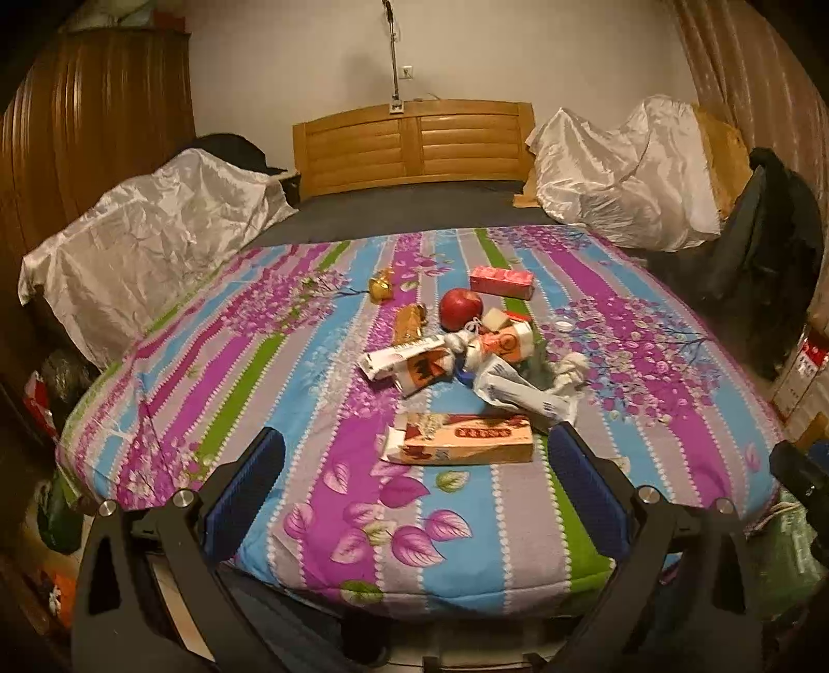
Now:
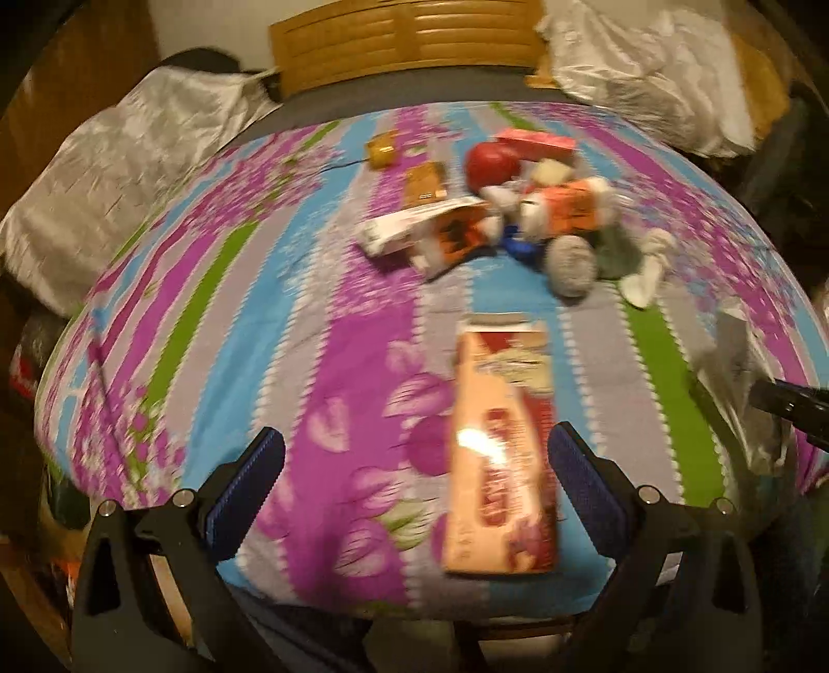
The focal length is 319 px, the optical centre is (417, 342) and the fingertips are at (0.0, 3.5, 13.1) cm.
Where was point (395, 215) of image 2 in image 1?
[386, 350]
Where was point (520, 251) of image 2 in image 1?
[465, 379]
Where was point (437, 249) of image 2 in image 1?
[410, 378]
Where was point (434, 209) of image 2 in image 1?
[412, 348]
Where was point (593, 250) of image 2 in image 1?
[515, 375]
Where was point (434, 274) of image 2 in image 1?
[408, 393]
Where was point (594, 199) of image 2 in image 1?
[518, 340]
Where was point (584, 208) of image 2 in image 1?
[510, 348]
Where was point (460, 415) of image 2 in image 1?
[409, 473]
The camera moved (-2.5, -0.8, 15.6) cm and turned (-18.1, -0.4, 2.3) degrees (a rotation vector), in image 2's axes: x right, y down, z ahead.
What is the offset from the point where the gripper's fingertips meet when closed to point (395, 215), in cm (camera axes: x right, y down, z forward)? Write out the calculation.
Match in image 1: (386, 350)
Lens distortion: too large to triangulate
Depth by eye ≈ 28.8 cm
Right of the camera ≈ -2.1 cm
Down from the camera ≈ -12.2 cm
From the fingertips = (right, down, depth) - fingertips = (-2.1, -12.2, 28.8) - (0.0, 3.5, 13.1) = (-2.1, -15.7, 15.7) cm
Between the fingers? no
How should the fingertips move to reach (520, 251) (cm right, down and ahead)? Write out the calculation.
Match in image 1: (465, 379)
Lens distortion: too large to triangulate
Depth by eye ≈ 27.2 cm
Right of the camera ≈ 9.4 cm
Down from the camera ≈ -8.2 cm
From the fingertips = (right, down, depth) - fingertips = (9.4, -8.2, 27.2) - (0.0, 3.5, 13.1) = (9.4, -11.7, 14.1) cm
Between the fingers? no
